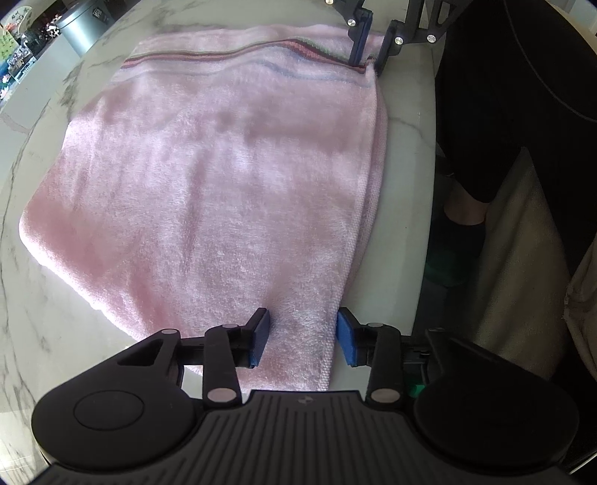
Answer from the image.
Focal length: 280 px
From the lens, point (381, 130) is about 19.1 cm away.
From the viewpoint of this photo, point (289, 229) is 16.9 cm away.
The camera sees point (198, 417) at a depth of 5.3 cm.
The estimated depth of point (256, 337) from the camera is 10.9 cm.
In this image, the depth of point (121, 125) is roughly 19.8 cm.
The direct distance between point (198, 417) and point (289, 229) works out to 12.8 cm.
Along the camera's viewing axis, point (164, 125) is 19.1 cm out.
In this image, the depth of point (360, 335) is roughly 10.8 cm.
